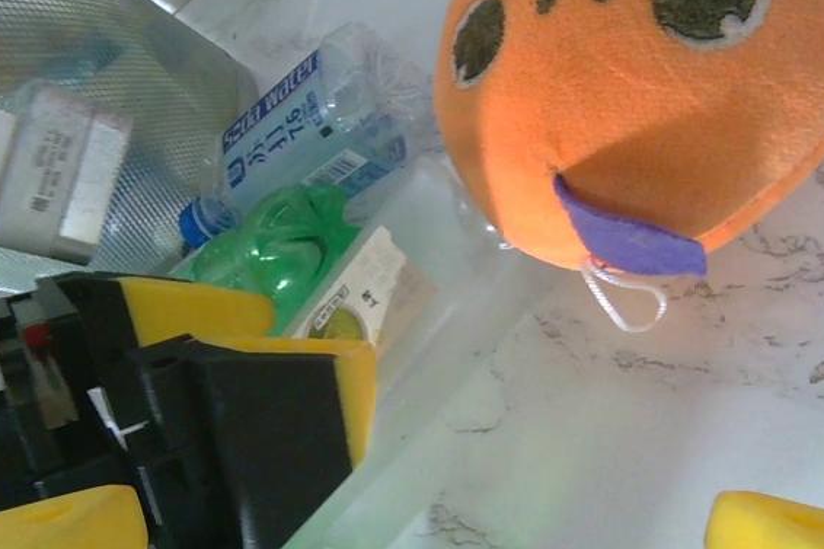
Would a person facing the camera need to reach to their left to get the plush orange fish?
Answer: yes
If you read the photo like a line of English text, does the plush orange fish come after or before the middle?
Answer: after
